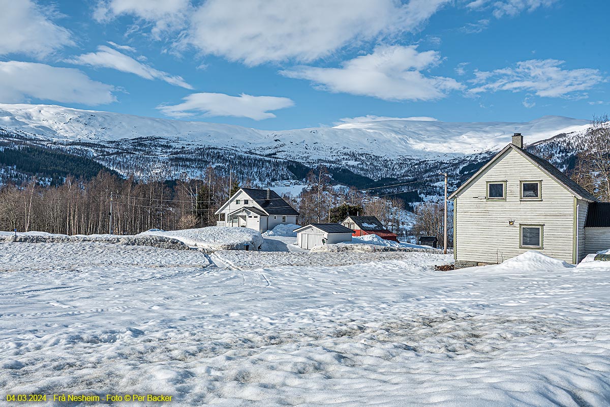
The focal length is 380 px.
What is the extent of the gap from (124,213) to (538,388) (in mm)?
70450

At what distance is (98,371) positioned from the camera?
536cm

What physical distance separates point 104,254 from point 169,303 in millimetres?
16224

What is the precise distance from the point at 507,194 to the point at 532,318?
15765 mm

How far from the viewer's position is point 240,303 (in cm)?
1109

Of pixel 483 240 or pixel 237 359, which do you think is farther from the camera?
pixel 483 240

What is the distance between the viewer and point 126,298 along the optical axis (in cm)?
1154

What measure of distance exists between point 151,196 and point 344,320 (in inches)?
2738

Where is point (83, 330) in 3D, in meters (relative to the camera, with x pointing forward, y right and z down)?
(7.73, -4.51, 2.58)

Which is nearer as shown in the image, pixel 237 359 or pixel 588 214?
pixel 237 359

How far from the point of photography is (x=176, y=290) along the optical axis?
1344 cm

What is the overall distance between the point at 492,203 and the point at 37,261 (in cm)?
2629

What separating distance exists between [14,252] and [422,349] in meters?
26.2

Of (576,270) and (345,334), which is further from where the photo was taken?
(576,270)

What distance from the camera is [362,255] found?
30.0 meters

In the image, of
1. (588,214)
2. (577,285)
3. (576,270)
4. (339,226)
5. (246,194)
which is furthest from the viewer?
(246,194)

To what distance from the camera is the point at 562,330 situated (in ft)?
24.2

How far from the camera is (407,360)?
5957 millimetres

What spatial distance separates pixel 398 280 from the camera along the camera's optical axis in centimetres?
1669

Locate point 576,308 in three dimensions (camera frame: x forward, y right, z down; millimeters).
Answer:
(9414, 6728, 2587)

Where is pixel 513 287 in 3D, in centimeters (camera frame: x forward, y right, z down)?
(1361, 745, 299)

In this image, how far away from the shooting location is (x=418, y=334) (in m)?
7.59

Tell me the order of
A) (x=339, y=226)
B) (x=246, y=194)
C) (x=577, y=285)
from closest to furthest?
(x=577, y=285), (x=339, y=226), (x=246, y=194)
